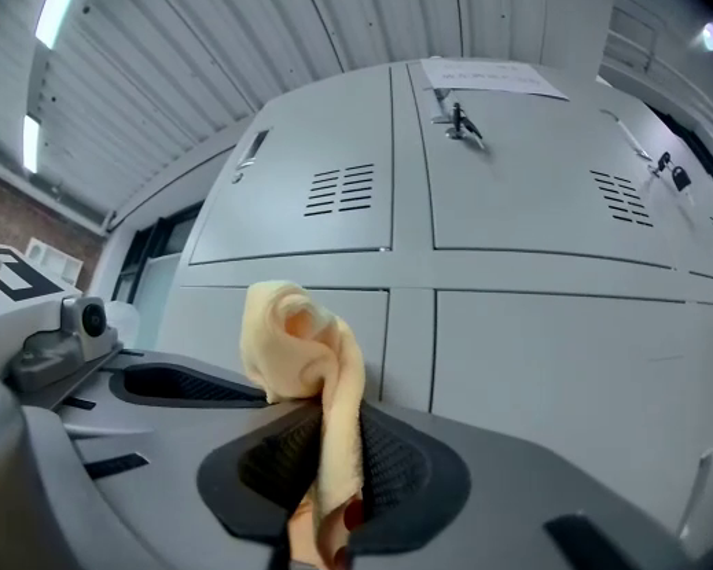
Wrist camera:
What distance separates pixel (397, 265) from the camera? About 15.0 centimetres.
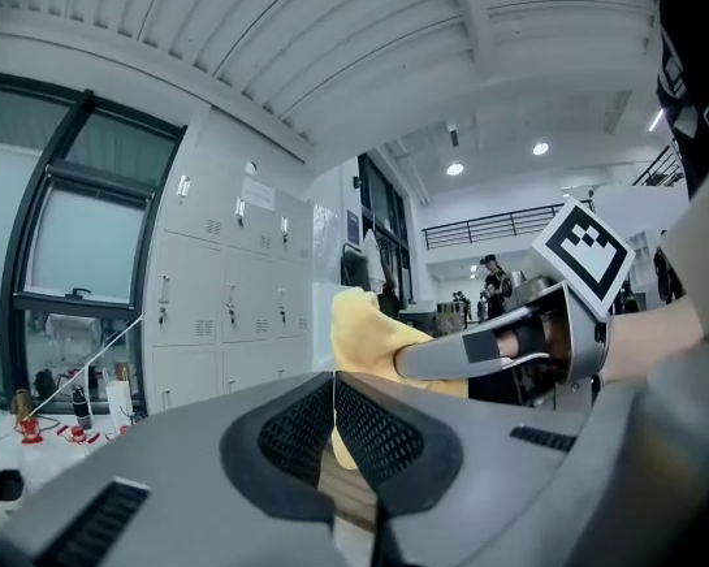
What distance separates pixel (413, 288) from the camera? About 594.6 centimetres.
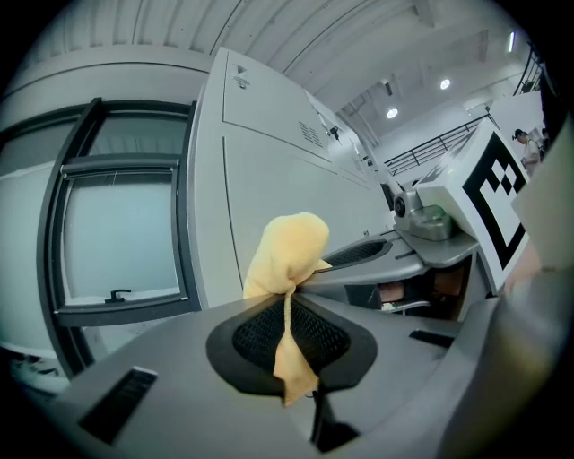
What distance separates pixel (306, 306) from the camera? About 8.5 centimetres.
